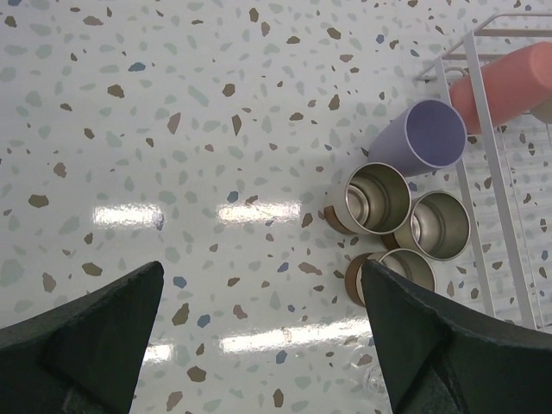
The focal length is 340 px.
[INFO] gap fingertips the beige cup at (409, 263): 11 inches
[INFO] the pink cup at (518, 78) camera depth: 14 inches
[INFO] L/R of the pink cup at (518, 78) w.r.t. gripper: Right
